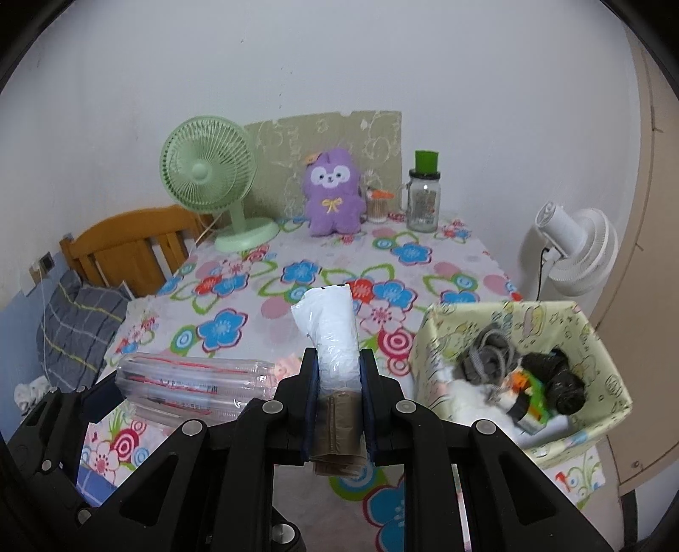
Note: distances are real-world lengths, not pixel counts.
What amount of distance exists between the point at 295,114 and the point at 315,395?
0.67m

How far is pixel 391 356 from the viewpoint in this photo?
309 mm

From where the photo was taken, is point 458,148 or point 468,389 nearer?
point 468,389

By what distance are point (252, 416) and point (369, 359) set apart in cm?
5.5

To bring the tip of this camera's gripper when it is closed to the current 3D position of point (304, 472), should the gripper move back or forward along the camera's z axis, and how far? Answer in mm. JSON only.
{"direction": "forward", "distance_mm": 74}

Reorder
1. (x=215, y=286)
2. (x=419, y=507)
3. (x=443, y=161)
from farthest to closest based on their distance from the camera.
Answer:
(x=443, y=161), (x=215, y=286), (x=419, y=507)

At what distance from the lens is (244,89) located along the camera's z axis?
1.622 feet

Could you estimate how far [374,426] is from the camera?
0.07 metres

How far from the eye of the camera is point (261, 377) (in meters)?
0.12

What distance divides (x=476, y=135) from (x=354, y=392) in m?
0.73

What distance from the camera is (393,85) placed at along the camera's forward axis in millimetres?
487

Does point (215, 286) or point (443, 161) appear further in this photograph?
point (443, 161)

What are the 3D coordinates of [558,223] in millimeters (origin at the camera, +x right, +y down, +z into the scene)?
(583, -179, 490)

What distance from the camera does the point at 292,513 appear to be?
16.8 cm

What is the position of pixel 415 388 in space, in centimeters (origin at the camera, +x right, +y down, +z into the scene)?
(7.8, 9.7, 24.1)

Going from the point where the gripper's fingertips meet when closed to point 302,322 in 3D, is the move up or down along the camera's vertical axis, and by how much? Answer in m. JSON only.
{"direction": "up", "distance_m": 0.021}

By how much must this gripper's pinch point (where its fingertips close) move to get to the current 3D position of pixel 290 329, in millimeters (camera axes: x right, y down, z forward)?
(-68, 17, 234)

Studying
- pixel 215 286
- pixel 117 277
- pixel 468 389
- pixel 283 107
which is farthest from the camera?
pixel 117 277

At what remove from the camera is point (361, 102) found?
52.2cm

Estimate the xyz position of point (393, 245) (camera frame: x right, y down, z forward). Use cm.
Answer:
(11.7, -9.6, 53.5)

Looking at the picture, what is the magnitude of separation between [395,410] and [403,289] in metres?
0.35

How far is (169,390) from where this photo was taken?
0.360 ft

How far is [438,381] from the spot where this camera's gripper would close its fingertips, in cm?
8.5

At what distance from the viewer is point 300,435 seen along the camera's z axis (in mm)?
69

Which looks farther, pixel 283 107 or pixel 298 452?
pixel 283 107

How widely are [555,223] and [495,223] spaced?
0.21 m

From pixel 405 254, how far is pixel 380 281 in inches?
4.25
